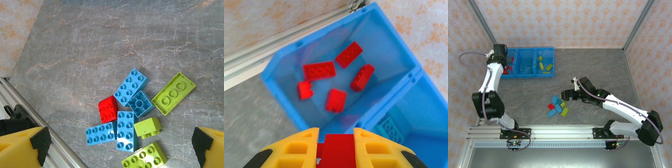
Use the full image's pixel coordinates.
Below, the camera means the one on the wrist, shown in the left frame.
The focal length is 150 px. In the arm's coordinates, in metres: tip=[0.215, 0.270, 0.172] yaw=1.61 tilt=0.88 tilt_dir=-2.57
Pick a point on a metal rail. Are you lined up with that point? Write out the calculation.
Metal rail: pixel (56, 144)
Spot straight below the gripper: (174, 125)
Error right in the picture ≈ -0.269 m
Error up in the picture ≈ -0.046 m
Picture right, in the arm's axes = (cos(yaw), sin(yaw)) = (cos(1.61), sin(1.61)) = (-0.039, 0.999)
Picture up, in the arm's axes = (-sin(yaw), cos(yaw)) = (-0.999, -0.039)
Move = error right * picture right + error up * picture up = -0.269 * (-0.039, 0.999) + (-0.046) * (-0.999, -0.039) = (0.056, -0.267) m
New position = tip + move = (0.215, 0.270) + (0.056, -0.267) = (0.271, 0.003) m
Distance to move = sqrt(0.056^2 + (-0.267)^2) = 0.273 m
Lined up (within 0.02 m)? 0.273 >= 0.02, so no
